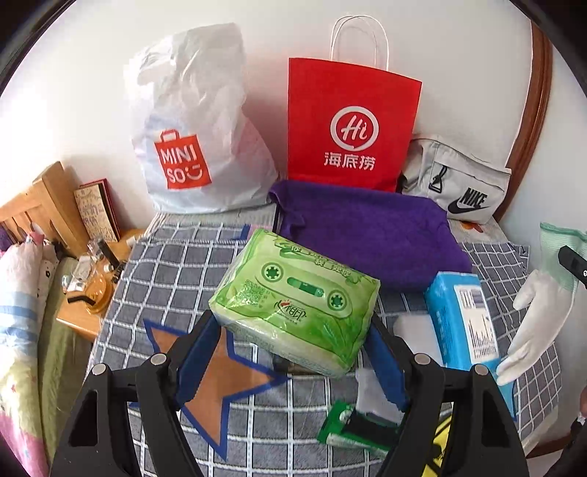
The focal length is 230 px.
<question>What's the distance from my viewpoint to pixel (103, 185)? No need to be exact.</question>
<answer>486 mm</answer>
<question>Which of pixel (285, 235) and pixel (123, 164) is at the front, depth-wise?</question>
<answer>Pixel (285, 235)</answer>
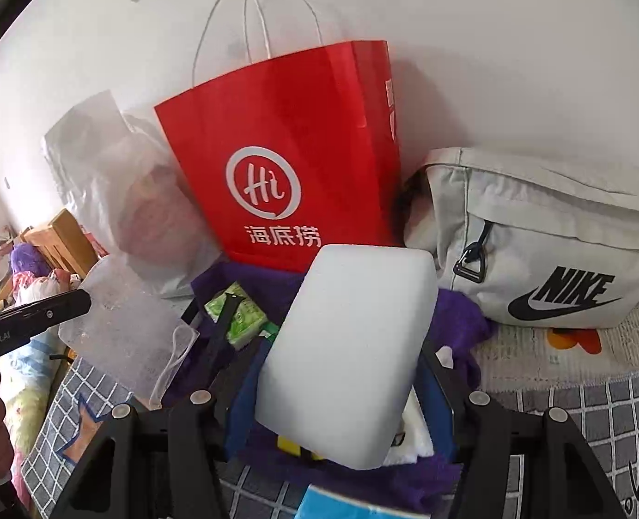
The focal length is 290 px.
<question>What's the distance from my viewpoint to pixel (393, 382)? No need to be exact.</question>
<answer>85 mm</answer>
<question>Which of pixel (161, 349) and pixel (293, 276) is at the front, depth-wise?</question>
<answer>Pixel (161, 349)</answer>
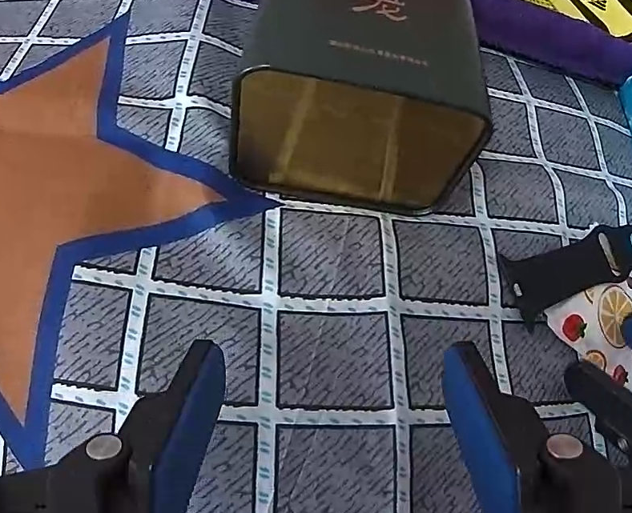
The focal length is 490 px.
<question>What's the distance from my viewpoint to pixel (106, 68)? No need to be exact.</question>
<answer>191 mm</answer>
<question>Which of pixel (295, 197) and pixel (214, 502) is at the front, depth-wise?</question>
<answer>Pixel (214, 502)</answer>
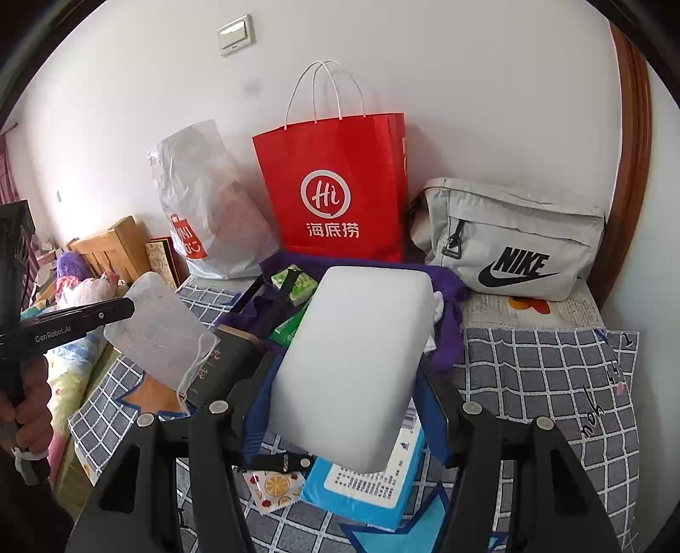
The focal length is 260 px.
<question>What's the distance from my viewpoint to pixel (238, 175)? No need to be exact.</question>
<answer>537 mm</answer>
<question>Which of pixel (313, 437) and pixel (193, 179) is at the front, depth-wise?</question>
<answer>Pixel (313, 437)</answer>
